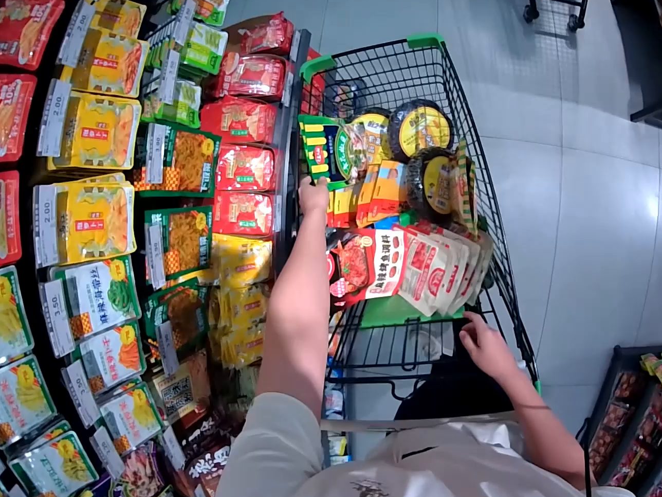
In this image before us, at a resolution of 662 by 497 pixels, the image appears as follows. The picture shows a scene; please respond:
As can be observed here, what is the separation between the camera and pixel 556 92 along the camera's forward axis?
1175mm

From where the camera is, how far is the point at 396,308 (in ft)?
2.624

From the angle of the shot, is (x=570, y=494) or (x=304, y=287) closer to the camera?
(x=570, y=494)

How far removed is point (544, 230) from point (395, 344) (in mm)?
921

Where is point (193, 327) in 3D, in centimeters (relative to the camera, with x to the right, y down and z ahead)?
(-35.9, 19.1, 73.9)

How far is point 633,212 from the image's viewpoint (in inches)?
44.36

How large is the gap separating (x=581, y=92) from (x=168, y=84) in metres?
1.793

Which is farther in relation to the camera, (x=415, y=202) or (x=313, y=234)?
(x=415, y=202)

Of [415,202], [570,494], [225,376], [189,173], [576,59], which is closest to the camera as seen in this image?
[570,494]

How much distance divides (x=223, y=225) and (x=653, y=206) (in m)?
2.134

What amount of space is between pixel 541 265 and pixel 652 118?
1197 mm

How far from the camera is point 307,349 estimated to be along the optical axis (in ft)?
1.201

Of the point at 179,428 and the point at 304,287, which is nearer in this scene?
the point at 304,287

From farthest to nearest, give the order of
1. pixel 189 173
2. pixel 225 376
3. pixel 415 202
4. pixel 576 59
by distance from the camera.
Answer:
1. pixel 576 59
2. pixel 225 376
3. pixel 415 202
4. pixel 189 173

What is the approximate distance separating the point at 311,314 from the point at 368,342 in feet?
3.647

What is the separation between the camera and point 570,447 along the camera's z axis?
0.307 meters

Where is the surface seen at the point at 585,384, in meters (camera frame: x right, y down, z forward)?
(1.502, 0.842, 1.322)

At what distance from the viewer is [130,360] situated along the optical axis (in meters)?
0.501

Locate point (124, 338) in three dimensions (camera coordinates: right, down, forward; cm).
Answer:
(-39.8, 15.7, 48.3)

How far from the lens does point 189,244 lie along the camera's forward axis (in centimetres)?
66.3

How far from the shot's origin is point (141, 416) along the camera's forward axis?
0.499 meters

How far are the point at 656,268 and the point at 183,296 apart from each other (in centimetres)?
229.0

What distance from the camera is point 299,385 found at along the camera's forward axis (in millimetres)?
329
